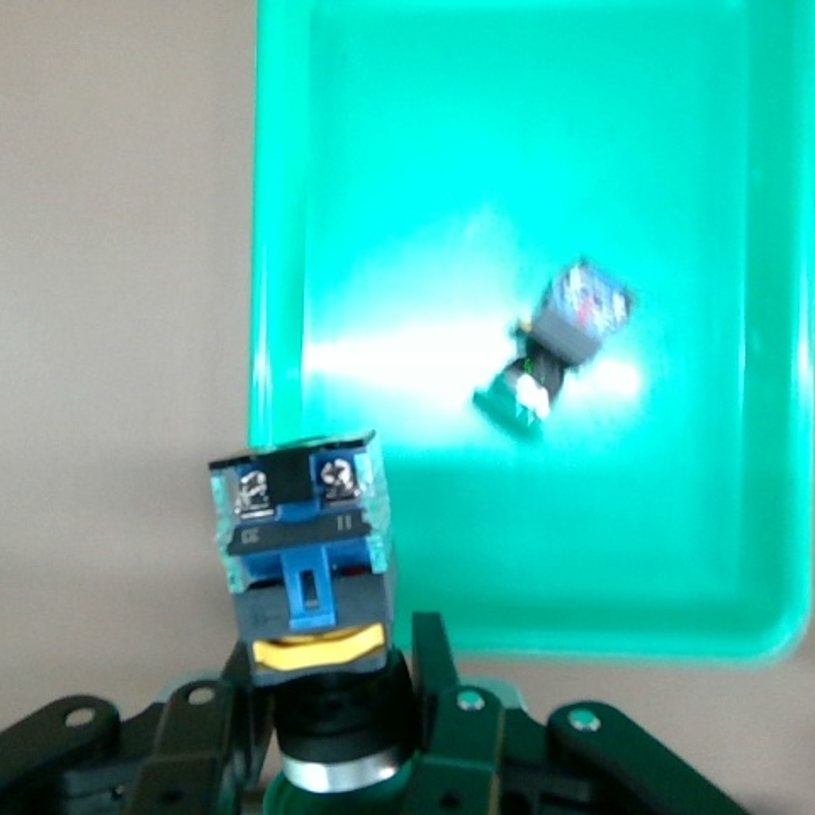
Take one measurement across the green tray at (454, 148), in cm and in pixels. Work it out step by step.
Real size ≈ 25.1 cm
Opposite edges: (254, 319), (814, 330)
Size in pixels = √((814 − 254)² + (330 − 319)²) = 560 px
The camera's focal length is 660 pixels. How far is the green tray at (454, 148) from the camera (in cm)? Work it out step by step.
Distance = focal length × real size ÷ size in pixels = 660 × 25.1 ÷ 560 = 29.6 cm
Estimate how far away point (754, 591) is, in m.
0.30
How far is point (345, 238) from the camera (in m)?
0.32
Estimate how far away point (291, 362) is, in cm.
31.5
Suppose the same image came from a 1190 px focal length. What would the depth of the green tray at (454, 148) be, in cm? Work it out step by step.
Distance = focal length × real size ÷ size in pixels = 1190 × 25.1 ÷ 560 = 53.3 cm
